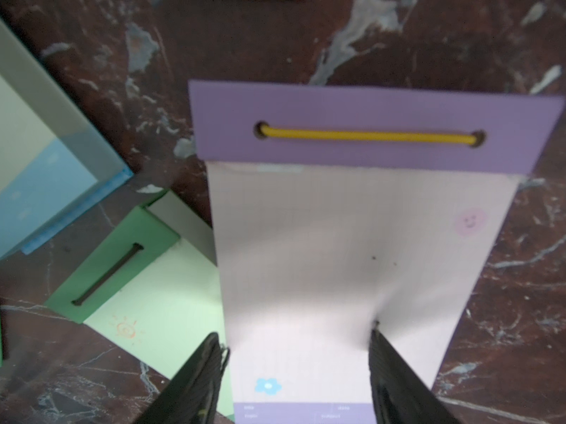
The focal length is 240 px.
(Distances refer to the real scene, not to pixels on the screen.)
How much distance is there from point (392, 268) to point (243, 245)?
54 millimetres

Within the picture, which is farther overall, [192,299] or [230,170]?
[192,299]

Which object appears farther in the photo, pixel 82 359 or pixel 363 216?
pixel 82 359

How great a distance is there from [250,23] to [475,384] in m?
0.204

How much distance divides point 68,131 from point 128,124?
0.059 ft

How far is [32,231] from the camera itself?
4.19 inches

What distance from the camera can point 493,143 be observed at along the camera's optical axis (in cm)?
6.0

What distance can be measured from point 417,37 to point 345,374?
0.123 meters

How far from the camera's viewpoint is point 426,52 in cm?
6.8

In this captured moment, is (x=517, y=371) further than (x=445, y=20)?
Yes

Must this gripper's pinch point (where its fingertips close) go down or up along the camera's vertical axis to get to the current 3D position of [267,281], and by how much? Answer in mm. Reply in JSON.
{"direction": "up", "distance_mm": 25}

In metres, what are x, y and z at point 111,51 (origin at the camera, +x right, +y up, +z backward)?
(-0.057, 0.050, -0.081)

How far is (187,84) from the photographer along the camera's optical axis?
0.271 ft

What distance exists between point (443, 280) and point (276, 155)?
0.075m

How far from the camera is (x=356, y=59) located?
71 millimetres

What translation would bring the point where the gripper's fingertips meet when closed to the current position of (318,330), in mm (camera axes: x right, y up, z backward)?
(10, 4, -1)

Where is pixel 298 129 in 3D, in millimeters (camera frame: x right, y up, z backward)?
(4, 20, -62)

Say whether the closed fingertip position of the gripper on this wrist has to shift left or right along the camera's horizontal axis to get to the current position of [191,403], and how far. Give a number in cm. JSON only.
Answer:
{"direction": "left", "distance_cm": 3.2}

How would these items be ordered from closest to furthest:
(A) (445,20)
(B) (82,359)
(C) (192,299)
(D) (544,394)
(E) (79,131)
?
1. (A) (445,20)
2. (E) (79,131)
3. (C) (192,299)
4. (D) (544,394)
5. (B) (82,359)

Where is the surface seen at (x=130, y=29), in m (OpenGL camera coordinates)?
(-0.049, 0.054, -0.077)

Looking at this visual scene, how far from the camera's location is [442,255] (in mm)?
82

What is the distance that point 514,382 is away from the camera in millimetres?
132

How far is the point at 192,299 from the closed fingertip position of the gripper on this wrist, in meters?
0.051

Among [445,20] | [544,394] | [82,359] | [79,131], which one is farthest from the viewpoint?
[82,359]

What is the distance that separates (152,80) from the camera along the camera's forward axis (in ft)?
0.275

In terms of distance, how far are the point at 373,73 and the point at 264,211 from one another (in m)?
0.053

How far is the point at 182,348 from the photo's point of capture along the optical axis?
0.437ft
